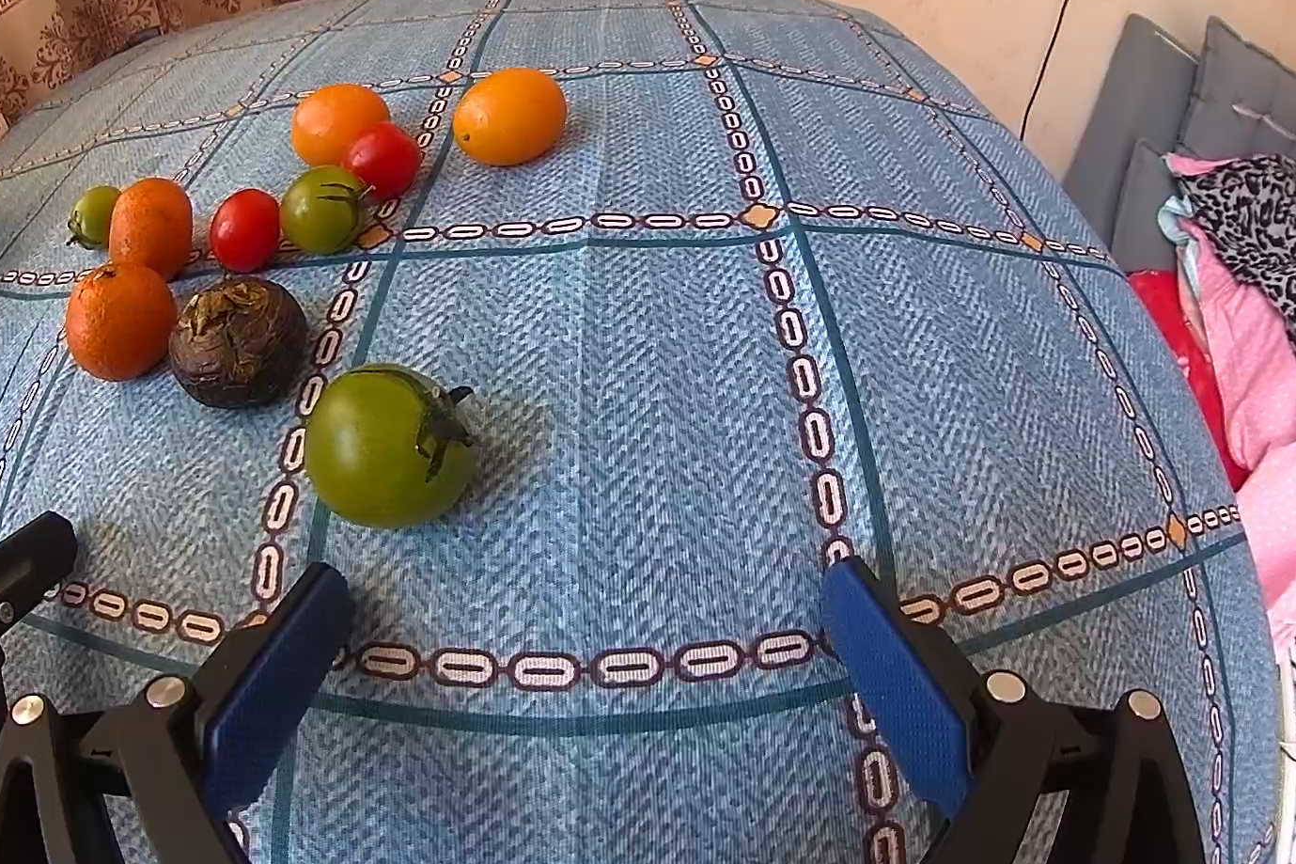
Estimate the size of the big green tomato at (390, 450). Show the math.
Actual size: about 3.2 cm
Edges: (390, 364), (390, 529)
Size in pixels = 529 - 364 = 165 px
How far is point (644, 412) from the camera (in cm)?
13.6
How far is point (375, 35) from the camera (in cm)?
30.1
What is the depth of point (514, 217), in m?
0.183
